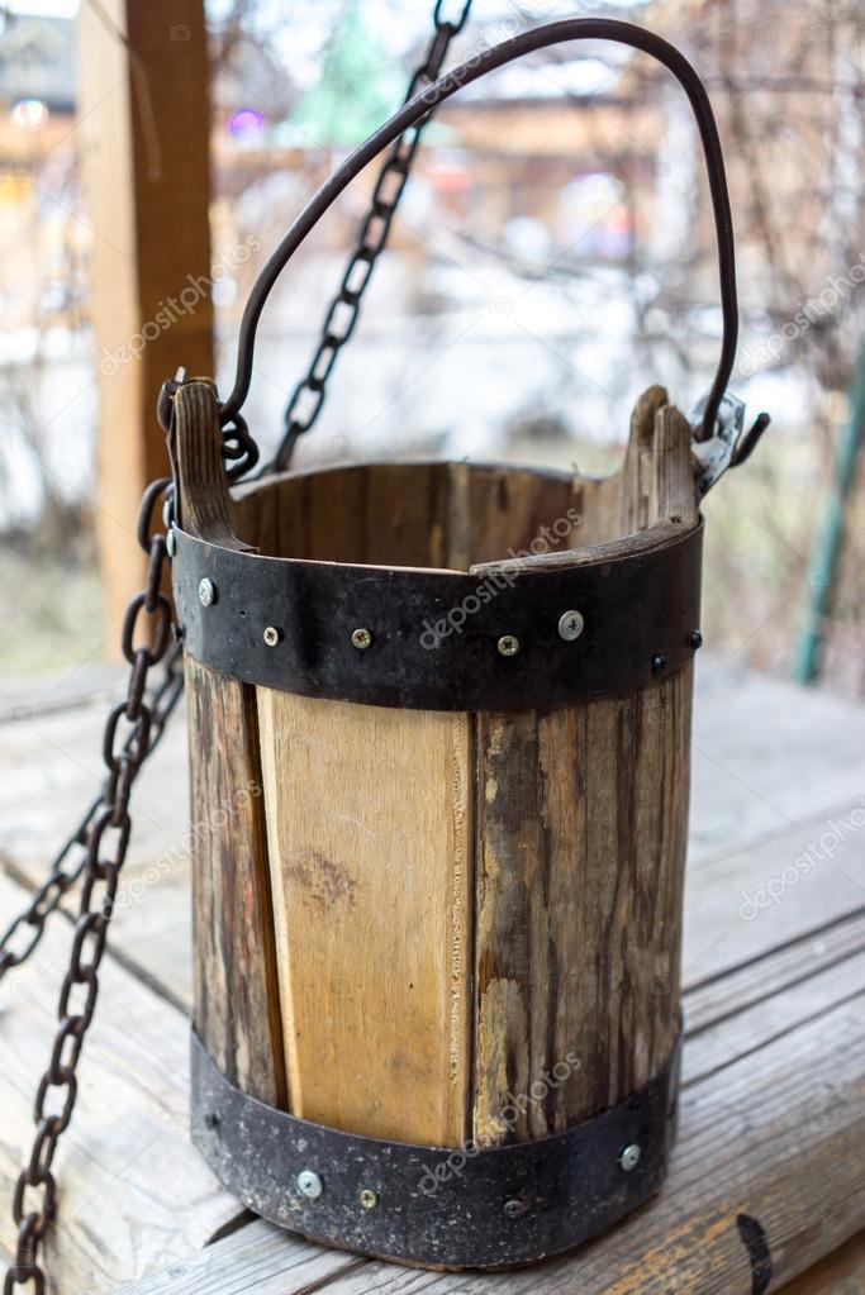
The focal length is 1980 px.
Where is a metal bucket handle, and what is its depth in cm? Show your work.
Location: (446, 93)
Endpoints: (264, 267), (717, 134)
Size in the image = √((717 - 264)² + (267 - 134)²) = 472 px
Physical size ≈ 22.2 cm
Distance from the camera = focal length × physical size / size in the image = 1980 × 22.2 / 472 = 93.1 cm
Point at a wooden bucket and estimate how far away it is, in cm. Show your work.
Location: (443, 819)
Endpoints: (424, 1262), (498, 48)
Size in the image = √((498 - 424)² + (1262 - 48)²) = 1216 px
Physical size ≈ 59.1 cm
Distance from the camera = focal length × physical size / size in the image = 1980 × 59.1 / 1216 = 96.2 cm
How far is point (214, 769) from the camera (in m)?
0.981
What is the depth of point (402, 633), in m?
0.896
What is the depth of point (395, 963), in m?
0.947
